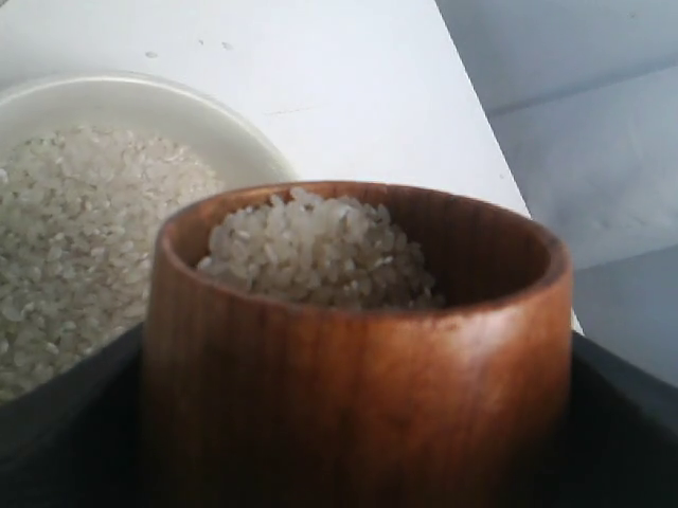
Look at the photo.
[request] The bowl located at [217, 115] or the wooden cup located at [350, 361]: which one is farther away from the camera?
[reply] In terms of distance to the camera, between the bowl located at [217, 115] and the wooden cup located at [350, 361] the larger belongs to the bowl.
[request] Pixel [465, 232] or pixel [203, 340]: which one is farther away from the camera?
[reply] In terms of distance to the camera, between pixel [465, 232] and pixel [203, 340] the larger belongs to pixel [465, 232].
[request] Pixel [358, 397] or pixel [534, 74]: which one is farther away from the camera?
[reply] In terms of distance to the camera, between pixel [358, 397] and pixel [534, 74] the larger belongs to pixel [534, 74].
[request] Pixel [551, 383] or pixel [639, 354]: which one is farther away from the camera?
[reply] In terms of distance to the camera, between pixel [551, 383] and pixel [639, 354] the larger belongs to pixel [639, 354].
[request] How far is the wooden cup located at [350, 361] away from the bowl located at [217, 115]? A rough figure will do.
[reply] The distance from the wooden cup located at [350, 361] to the bowl located at [217, 115] is 133 mm.
